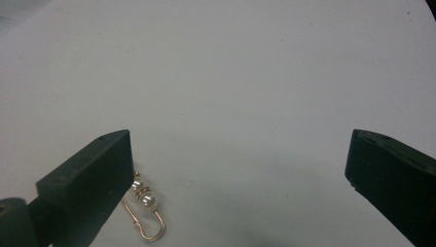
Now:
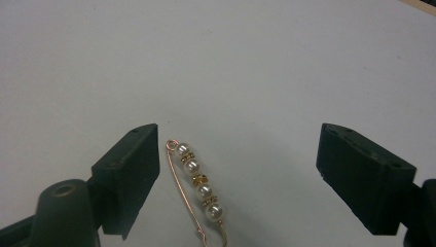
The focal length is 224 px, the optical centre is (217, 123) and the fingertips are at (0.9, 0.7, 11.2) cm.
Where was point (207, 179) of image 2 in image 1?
[140, 176]
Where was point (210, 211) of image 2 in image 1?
[142, 202]
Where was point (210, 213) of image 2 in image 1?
[143, 204]
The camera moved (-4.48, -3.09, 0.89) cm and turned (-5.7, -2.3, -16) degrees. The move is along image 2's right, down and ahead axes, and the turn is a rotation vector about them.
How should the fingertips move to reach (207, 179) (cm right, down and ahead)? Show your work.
Same point in image 1: (140, 176)
Lens distortion: small
Corrected for the turn = (140, 176) rotated by (5.7, 2.3, 16) degrees = (143, 131)
Disparity in x = 143 - 207 = -64 px
Pixels from centre = 143 - 217 = -74 px
Depth = (focal length · move right - pixels from centre · move ahead) / disparity = (224 · (-4.48) - (-74) · 0.89) / (-64) = (-1003.52 - (-65.86)) / (-64) = -937.66 / (-64) = 14.7 cm
Right of the camera = (x - centre x) · depth / focal length = (207 - 217) · 14.7 / 224 = -0.7 cm
Down from the camera = (y - centre y) · depth / focal length = (179 - 123) · 14.7 / 224 = 3.7 cm
From the fingertips = (right, down, depth) - fingertips = (-0.7, 3.7, 14.7) - (0.9, 0.7, 11.2) = (-1.6, 3.0, 3.5) cm
Between the fingers? no
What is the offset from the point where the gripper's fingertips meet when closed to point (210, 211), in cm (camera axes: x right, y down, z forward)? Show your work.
Same point in image 1: (142, 202)
Lens distortion: small
Corrected for the turn = (142, 202) rotated by (5.7, 2.3, 16) degrees = (138, 156)
Disparity in x = 138 - 210 = -72 px
Pixels from centre = 138 - 217 = -79 px
Depth = (focal length · move right - pixels from centre · move ahead) / disparity = (224 · (-4.48) - (-79) · 0.89) / (-72) = (-1003.52 - (-70.31)) / (-72) = -933.21 / (-72) = 13.0 cm
Right of the camera = (x - centre x) · depth / focal length = (210 - 217) · 13.0 / 224 = -0.4 cm
Down from the camera = (y - centre y) · depth / focal length = (211 - 123) · 13.0 / 224 = 5.1 cm
From the fingertips = (right, down, depth) - fingertips = (-0.4, 5.1, 13.0) - (0.9, 0.7, 11.2) = (-1.3, 4.4, 1.8) cm
Between the fingers? no
